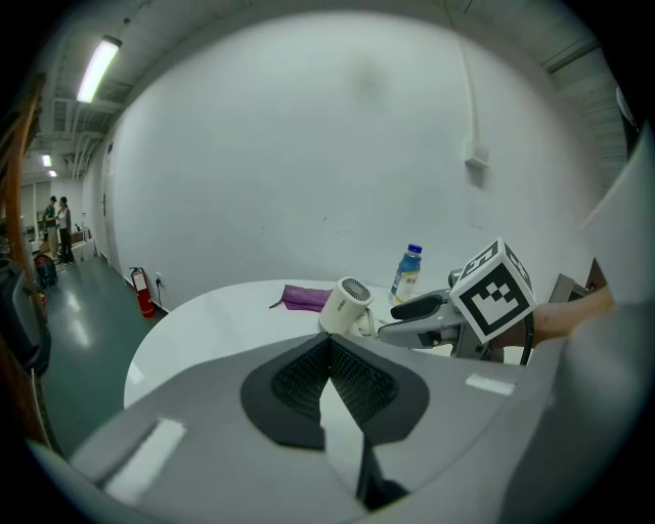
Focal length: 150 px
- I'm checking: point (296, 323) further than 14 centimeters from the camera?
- Yes.
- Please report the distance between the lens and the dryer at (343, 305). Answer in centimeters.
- 27.6 centimeters.
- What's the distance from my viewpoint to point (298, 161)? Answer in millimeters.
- 517 millimeters.
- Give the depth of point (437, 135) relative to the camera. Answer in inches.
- 16.2 inches.
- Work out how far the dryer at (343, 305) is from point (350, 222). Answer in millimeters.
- 358 millimeters.
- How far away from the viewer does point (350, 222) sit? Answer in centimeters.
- 55.3 centimeters.
